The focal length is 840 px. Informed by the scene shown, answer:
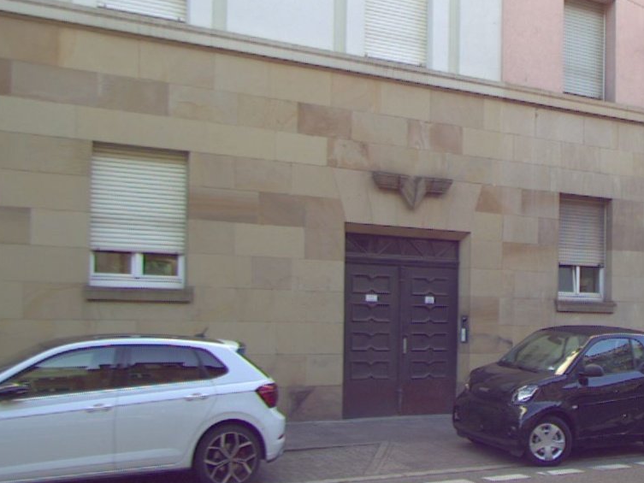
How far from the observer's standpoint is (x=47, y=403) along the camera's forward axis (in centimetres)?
777

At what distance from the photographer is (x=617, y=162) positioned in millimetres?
14972

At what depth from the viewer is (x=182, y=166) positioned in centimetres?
1226

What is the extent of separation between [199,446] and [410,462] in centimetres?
245

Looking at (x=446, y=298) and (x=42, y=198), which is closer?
(x=42, y=198)

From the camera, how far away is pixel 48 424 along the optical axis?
7716 millimetres

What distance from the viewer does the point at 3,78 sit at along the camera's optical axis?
11.5 metres

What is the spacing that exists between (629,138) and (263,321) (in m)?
7.64

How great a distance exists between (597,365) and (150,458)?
16.5 ft

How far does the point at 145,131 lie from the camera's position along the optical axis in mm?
12045

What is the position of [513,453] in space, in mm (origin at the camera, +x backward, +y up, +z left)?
(-9810, -2451, -2303)

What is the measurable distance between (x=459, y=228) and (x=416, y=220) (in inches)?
32.5

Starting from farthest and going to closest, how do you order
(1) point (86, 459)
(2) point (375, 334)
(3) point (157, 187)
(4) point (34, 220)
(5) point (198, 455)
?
(2) point (375, 334) > (3) point (157, 187) > (4) point (34, 220) > (5) point (198, 455) > (1) point (86, 459)

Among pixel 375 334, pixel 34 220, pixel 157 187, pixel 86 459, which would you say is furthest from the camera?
pixel 375 334

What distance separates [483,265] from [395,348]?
6.61 feet

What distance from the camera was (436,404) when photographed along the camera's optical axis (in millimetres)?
13670

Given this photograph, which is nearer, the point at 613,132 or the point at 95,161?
the point at 95,161

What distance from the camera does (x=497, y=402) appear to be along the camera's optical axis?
377 inches

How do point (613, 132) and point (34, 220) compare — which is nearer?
point (34, 220)

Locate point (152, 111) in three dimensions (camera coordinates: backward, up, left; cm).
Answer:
(-1208, 166, 221)

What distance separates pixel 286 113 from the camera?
12.8 m

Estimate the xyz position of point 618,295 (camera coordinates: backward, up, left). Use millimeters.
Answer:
(-14803, -927, -5440)

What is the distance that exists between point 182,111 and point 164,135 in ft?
1.37
